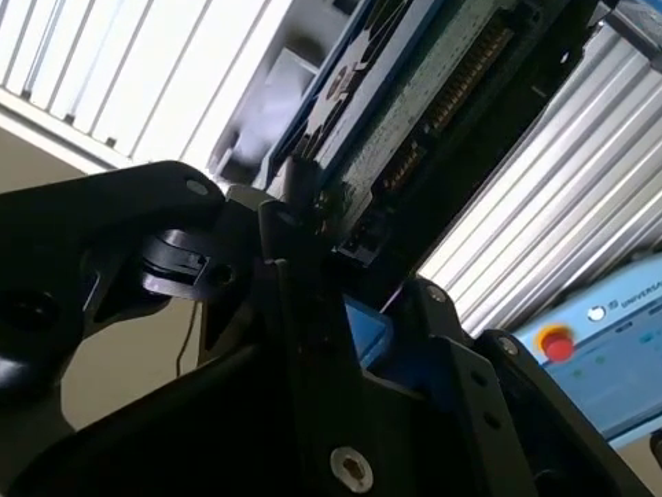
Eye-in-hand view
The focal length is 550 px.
true distance pixel <585, 220> to pixel <408, 453>	50.1 centimeters
true distance pixel <350, 411> to pixel <462, 376>	2.7 centimeters
true distance pixel <441, 69> to pixel <144, 422>	9.3 centimeters
pixel <144, 422> distance from viewpoint	6.9 centimeters
pixel <350, 411> camera distance	7.6 centimeters
pixel <585, 220> distance from lens	52.5 centimeters
depth at pixel <462, 376>	9.4 centimeters
